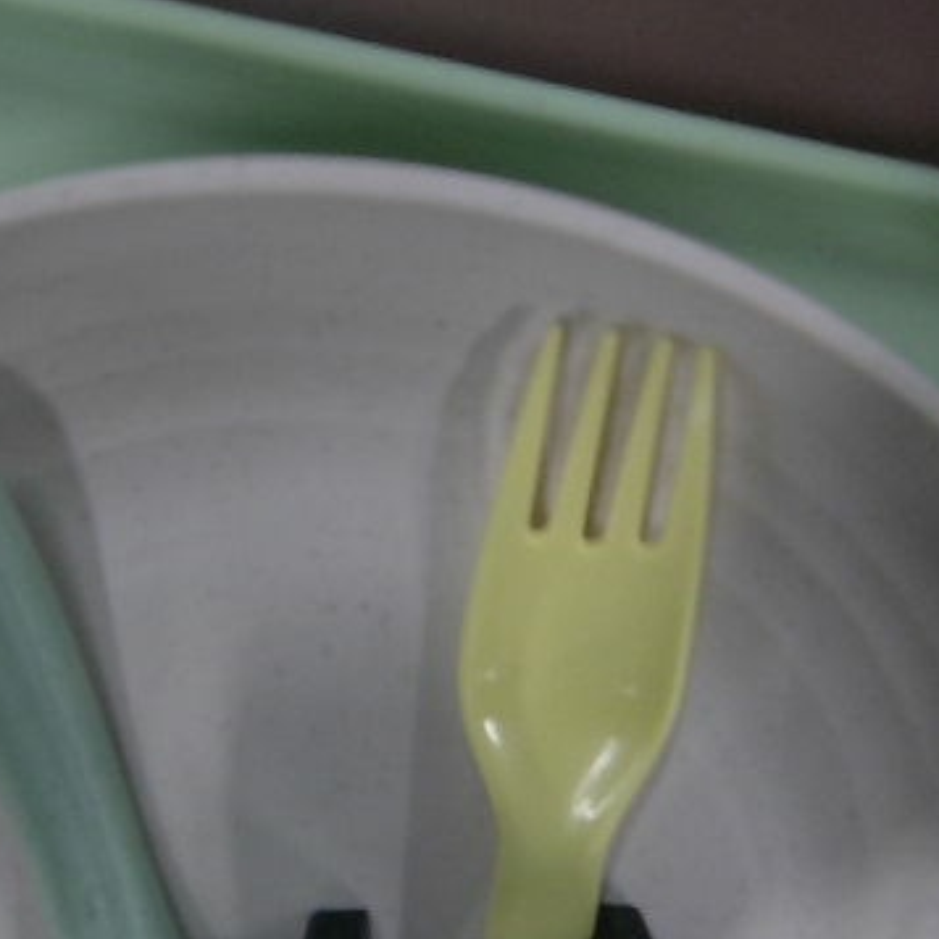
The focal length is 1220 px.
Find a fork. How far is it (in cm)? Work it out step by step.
Position in the image: (585, 595)
Opposite edges: (472, 743), (654, 771)
Apparent size = sqrt((654 - 472)**2 + (771 - 743)**2) = 184 px
Physical size ~ 2.1 cm
Depth = focal length * physical size / apparent size = 1220 * 2.1 / 184 = 13.9 cm
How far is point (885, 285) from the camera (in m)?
0.14
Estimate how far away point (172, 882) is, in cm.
15.0
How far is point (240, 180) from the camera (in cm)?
10.3
